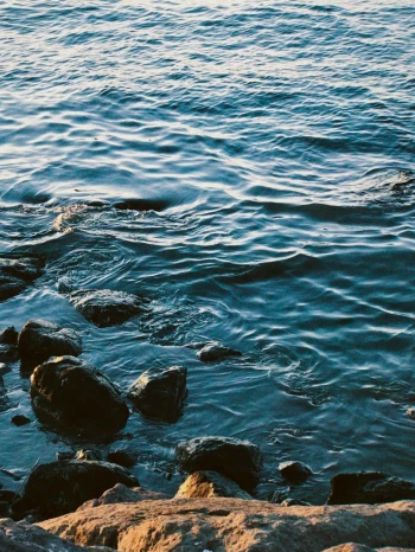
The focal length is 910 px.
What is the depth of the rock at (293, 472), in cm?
666.0
